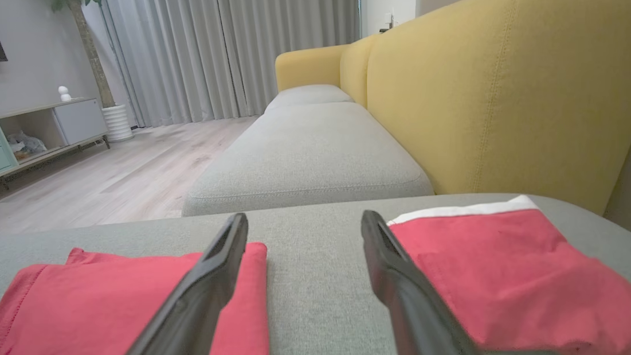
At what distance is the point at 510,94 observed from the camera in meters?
0.488

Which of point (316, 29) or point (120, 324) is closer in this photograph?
point (120, 324)

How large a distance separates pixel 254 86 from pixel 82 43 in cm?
184.5

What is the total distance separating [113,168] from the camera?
6.646 feet

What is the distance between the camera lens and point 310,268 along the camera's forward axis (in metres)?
0.274

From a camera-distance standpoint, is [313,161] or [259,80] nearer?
[313,161]

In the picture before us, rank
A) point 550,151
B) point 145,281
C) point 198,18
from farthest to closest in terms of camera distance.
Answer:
point 198,18 > point 550,151 > point 145,281

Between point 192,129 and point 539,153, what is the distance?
3.282m

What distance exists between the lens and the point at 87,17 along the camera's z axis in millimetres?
2980

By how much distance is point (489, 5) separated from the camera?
1.682 ft

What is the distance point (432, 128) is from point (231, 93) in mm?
3318

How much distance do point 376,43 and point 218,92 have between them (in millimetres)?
2670

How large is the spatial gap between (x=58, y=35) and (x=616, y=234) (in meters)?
3.861

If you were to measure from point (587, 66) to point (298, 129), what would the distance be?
0.690 meters

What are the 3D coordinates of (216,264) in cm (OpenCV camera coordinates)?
(-2.9, 2.6, 8.0)

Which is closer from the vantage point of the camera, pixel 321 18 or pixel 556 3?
pixel 556 3

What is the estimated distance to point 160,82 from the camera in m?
3.504

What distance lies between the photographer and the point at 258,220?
39.2 centimetres

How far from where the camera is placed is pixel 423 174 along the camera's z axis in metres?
0.623

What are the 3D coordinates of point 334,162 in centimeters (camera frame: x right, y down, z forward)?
(4.2, -3.4, 64.5)

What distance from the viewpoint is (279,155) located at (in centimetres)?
70.0

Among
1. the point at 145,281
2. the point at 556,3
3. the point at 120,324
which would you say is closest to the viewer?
the point at 120,324

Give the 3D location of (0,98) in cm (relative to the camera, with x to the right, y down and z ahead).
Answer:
(-242.6, -61.7, 198.9)
